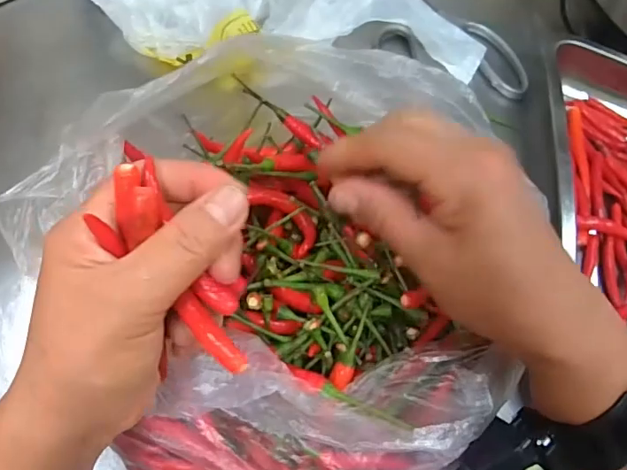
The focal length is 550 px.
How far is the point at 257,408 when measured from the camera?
9.07 inches

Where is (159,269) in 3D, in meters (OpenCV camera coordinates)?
(-0.052, 0.012, 0.178)

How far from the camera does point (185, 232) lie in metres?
0.18

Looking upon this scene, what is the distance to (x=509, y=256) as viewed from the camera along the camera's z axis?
0.20 m

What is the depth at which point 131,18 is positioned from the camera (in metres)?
0.42

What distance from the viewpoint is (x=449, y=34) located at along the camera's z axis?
0.44 metres

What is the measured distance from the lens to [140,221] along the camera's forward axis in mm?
186

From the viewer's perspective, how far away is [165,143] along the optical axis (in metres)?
0.33

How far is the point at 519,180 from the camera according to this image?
0.683ft

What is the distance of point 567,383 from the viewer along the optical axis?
0.21 m
